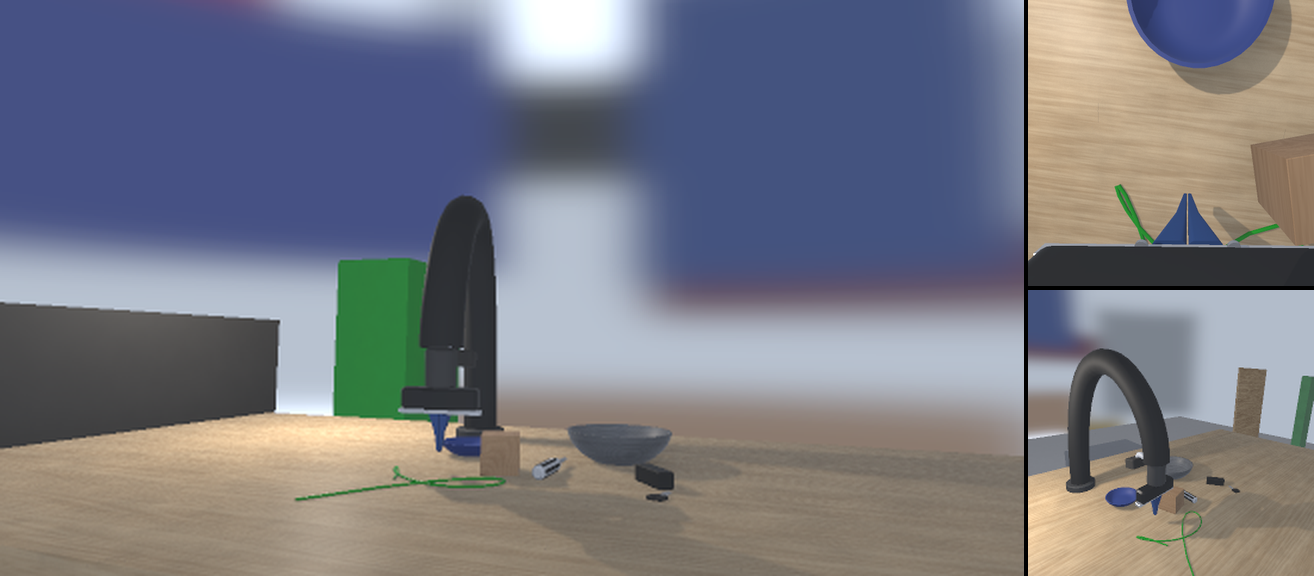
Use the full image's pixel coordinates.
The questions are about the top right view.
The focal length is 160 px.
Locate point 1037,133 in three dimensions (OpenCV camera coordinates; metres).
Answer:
(-0.114, -0.008, 0.152)

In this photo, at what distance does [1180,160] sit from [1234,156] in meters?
0.047

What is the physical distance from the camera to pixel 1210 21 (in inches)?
4.72

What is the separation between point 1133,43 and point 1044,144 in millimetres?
115

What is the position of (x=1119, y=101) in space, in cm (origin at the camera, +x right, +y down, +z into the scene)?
(-4.2, -3.5, 14.0)

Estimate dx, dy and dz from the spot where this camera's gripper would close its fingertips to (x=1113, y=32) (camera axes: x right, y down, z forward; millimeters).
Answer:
(-57, -126, 16)

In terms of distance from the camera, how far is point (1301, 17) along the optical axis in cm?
11.6

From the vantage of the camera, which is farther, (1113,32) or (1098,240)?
(1098,240)

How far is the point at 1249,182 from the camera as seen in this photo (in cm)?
13.7

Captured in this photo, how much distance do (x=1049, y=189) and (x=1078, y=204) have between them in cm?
2.8

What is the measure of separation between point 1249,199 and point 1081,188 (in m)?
0.150

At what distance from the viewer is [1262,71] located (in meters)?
0.124

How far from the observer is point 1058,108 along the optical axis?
0.481 feet

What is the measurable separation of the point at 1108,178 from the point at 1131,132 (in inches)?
1.86

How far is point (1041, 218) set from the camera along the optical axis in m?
0.163

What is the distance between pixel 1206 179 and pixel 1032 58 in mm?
175

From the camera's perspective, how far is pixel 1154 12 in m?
0.121

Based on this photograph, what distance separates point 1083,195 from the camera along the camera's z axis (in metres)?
0.155

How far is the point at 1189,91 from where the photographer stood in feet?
0.435

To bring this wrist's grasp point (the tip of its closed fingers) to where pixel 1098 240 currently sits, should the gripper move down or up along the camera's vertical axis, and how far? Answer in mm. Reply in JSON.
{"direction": "down", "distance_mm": 51}

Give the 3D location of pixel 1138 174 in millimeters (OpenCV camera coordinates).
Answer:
(-28, 28, 147)
